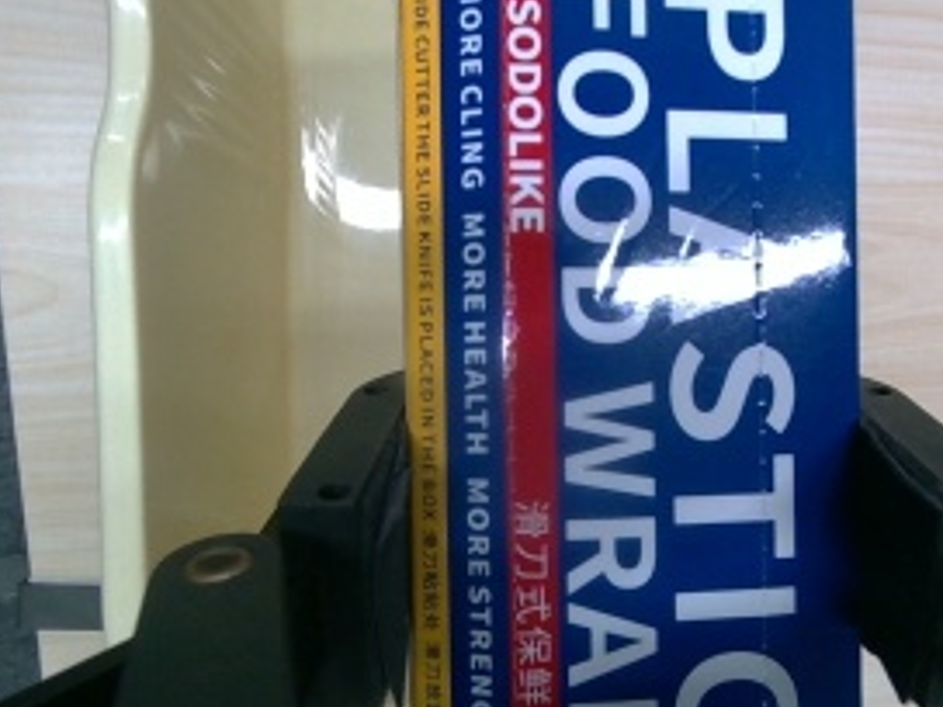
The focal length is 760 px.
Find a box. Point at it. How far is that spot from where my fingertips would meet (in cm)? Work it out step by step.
Where the fingertips would meet: pixel (608, 428), depth ≈ 11.4 cm
Box: pixel (629, 109), depth ≈ 8.5 cm
Forward = object depth - fingertip depth = 8.5 - 11.4 = -2.9 cm
Right of the fingertips ≈ 0.0 cm
Down from the fingertips ≈ -3.8 cm
Distance = √(forward² + right² + down²) = √((-2.9)² + 0.0² + (-3.8)²) = 4.8 cm
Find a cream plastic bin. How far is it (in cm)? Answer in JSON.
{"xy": [244, 206], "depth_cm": 26.6}
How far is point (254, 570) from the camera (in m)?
0.065
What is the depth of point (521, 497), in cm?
8.4
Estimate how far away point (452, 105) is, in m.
0.083
